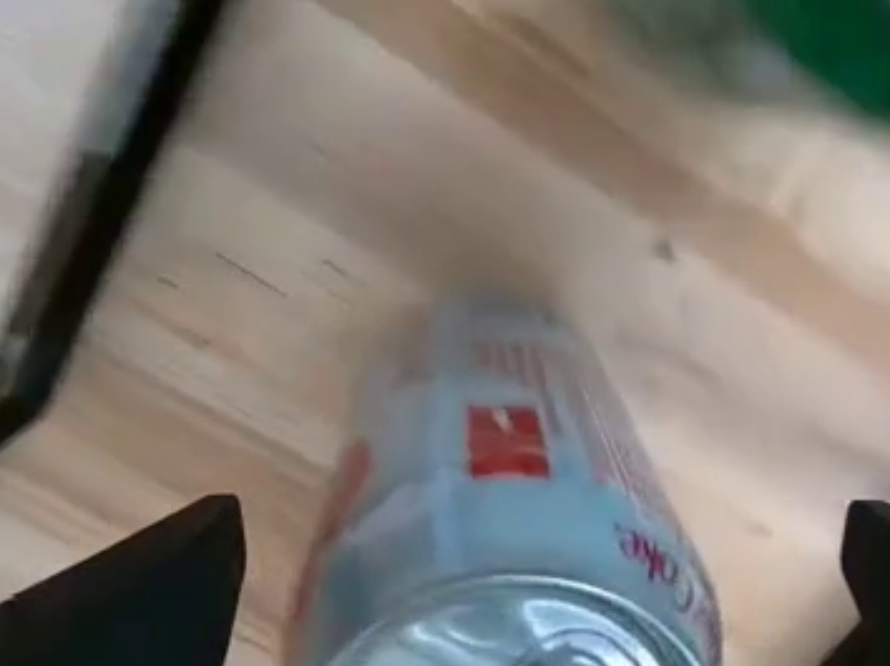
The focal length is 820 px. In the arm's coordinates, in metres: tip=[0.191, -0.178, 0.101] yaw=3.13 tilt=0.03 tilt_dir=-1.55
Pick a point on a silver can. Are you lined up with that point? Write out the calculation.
Silver can: pixel (511, 616)
Where the gripper would land: (567, 528)
Offset right in the image ~ -0.008 m
Offset up in the image ~ -0.006 m
Image right, in the arm's axes = (cos(yaw), sin(yaw)) = (cos(3.13), sin(3.13)) = (-1.000, 0.012)
Image up, in the arm's axes = (-sin(yaw), cos(yaw)) = (-0.012, -1.000)
Move = offset right * image right + offset up * image up = -0.008 * (-1.000, 0.012) + (-0.006) * (-0.012, -1.000) = (0.008, 0.006) m
New position = tip + move = (0.191, -0.178) + (0.008, 0.006) = (0.199, -0.172) m
Length of the move = sqrt(0.008**2 + 0.006**2) = 0.010 m
Lined up (within 0.02 m)? 0.010 < 0.02, so yes
